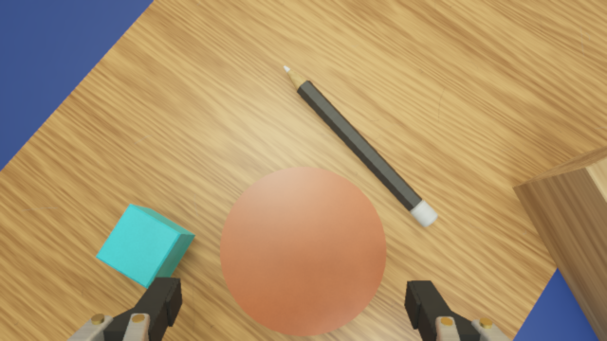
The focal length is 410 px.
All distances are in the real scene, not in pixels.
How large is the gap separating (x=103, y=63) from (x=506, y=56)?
0.25 m

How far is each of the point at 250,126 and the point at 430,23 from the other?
0.427 feet

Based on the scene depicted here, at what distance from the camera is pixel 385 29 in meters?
0.26

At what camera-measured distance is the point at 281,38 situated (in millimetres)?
254

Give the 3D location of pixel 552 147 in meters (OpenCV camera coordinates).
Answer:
(0.148, -0.014, 0.242)

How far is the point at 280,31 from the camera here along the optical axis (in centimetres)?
25.5

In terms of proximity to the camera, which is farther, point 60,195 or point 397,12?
point 397,12

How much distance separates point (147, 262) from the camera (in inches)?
7.83

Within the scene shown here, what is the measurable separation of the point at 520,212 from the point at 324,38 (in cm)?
15.6

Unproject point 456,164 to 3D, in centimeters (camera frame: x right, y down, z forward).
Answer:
(9.0, -0.4, 24.0)

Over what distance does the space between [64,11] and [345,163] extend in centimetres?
20.1

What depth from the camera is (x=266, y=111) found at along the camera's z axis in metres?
0.24

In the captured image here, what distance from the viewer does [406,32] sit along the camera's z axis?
0.26m

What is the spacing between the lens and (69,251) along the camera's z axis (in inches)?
9.04

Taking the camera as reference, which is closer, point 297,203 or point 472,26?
point 297,203

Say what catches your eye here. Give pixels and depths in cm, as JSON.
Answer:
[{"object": "pencil", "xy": [363, 150], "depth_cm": 23.1}, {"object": "block", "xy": [145, 245], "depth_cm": 20.0}, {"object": "coaster", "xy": [303, 251], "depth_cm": 22.6}]

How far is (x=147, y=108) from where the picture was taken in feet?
0.80
